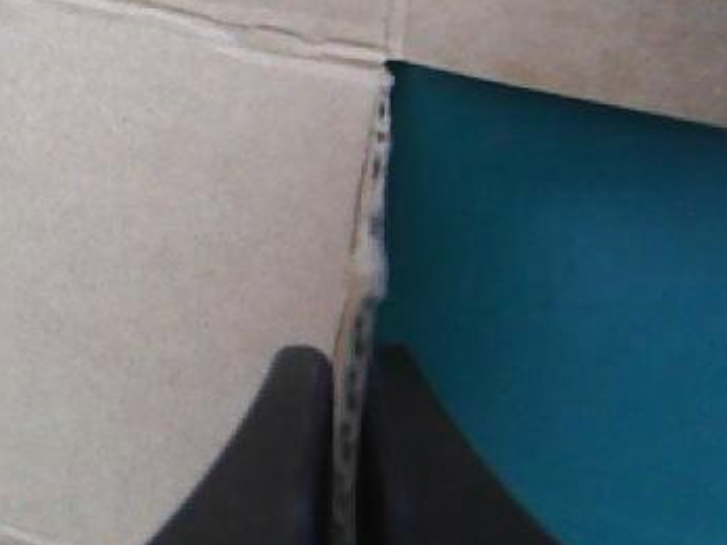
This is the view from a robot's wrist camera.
Estimate the real-world distance between point (719, 157) and point (276, 443).
(a) 9.1 centimeters
(b) 4.8 centimeters
(a)
Checking: how far is point (193, 193) from my camera right now?
(a) 11.2 centimeters
(b) 7.0 centimeters
(c) 18.0 centimeters
(d) 4.3 centimeters
(c)
What depth does the camera see point (243, 539) at?
(a) 8.2 centimeters
(b) 11.9 centimeters
(c) 5.6 centimeters
(a)
Which is the closer of the two, point (276, 443) or point (719, 157)?
(a) point (719, 157)
(b) point (276, 443)
(b)
What is the distance between the camera and point (78, 318)?
(a) 19.4 centimeters
(b) 33.9 centimeters
(c) 59.2 centimeters
(a)
Estimate the distance between the camera and point (427, 264).
(a) 49.4 centimeters
(b) 83.0 centimeters
(c) 17.4 centimeters
(d) 29.3 centimeters
(c)
Estimate the camera's range to point (571, 312).
(a) 34.0 centimeters
(b) 17.2 centimeters
(b)
